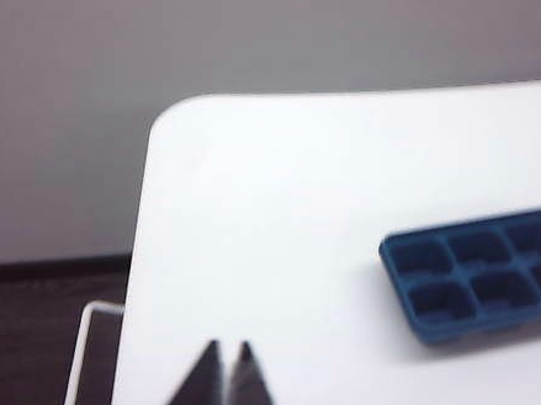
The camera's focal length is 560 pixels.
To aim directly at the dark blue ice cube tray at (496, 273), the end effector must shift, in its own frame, down.
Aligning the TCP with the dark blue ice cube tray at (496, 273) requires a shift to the right.
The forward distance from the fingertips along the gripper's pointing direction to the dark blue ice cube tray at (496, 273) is 165 millimetres.
